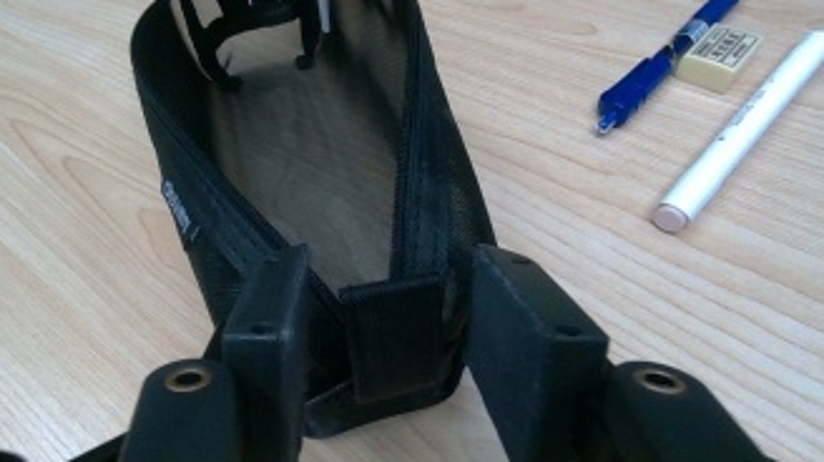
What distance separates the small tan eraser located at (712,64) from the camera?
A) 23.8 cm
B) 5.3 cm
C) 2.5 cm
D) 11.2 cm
A
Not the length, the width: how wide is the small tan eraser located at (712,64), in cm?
2.2 cm
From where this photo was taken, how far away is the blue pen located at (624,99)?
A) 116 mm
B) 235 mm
B
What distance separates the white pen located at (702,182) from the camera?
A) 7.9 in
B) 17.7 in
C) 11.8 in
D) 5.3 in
A
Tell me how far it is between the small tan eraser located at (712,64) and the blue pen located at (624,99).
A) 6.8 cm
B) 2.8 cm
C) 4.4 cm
C
